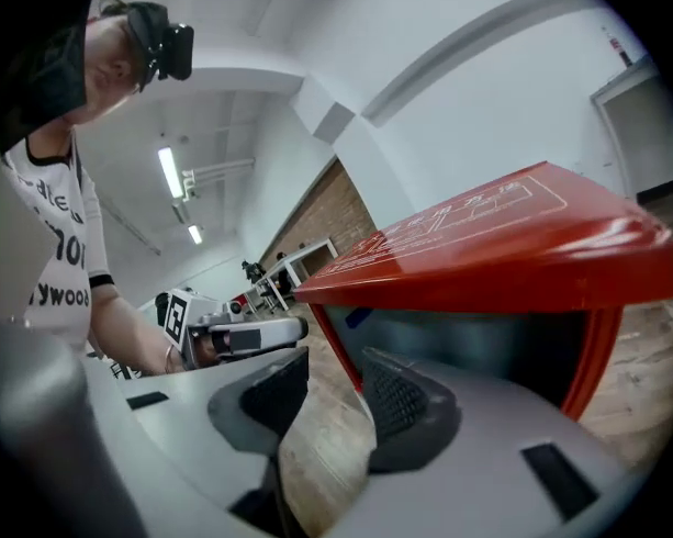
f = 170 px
farther of the surface at (371, 188) and the surface at (251, 247):
surface at (251, 247)
farther of the surface at (463, 143) and the surface at (371, 137):
surface at (371, 137)
farther of the surface at (396, 206) and the surface at (247, 226):
surface at (247, 226)
depth of the surface at (410, 132) (feet):
3
3D dist the surface at (251, 247) to the surface at (410, 132) (feet):
17
